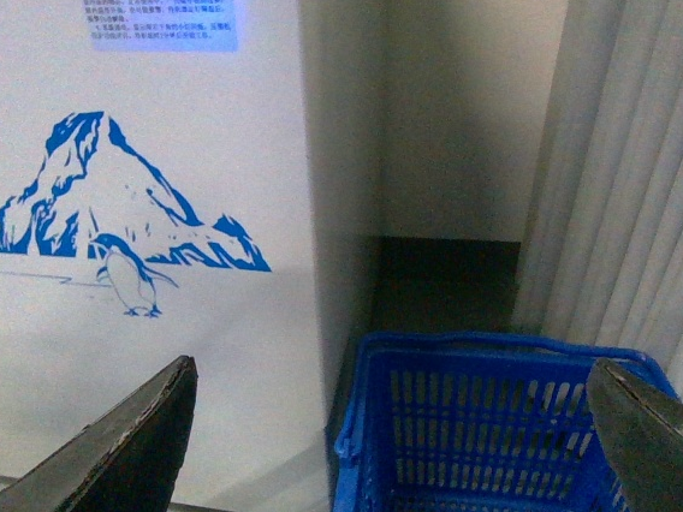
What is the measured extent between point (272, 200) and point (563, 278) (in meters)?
0.555

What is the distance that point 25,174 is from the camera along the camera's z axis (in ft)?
1.150

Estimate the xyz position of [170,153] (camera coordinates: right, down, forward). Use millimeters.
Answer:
(-115, -69, 324)

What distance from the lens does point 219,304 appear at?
39.3 centimetres

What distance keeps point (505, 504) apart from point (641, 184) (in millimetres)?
436

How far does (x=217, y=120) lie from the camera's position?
1.011 ft

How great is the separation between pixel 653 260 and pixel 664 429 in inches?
19.87

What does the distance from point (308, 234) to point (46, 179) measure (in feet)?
0.640

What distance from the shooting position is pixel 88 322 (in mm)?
423

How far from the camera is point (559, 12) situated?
69.9cm

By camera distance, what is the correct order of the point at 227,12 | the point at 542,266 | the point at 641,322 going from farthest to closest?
the point at 542,266, the point at 641,322, the point at 227,12

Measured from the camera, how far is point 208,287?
38.4 cm

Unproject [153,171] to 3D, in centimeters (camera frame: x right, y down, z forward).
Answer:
(-13.0, -5.9, 33.3)

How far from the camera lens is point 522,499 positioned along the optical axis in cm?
62.4

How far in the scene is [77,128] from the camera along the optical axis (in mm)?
325

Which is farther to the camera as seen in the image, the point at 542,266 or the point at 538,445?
the point at 542,266

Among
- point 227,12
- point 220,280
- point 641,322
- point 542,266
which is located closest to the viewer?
point 227,12

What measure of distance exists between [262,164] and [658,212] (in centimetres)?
41.8

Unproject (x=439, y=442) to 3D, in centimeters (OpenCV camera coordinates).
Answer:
(12.5, 23.8, 60.0)

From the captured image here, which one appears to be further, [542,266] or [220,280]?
[542,266]

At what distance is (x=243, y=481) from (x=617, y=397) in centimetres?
54.7

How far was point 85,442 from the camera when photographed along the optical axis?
0.236ft
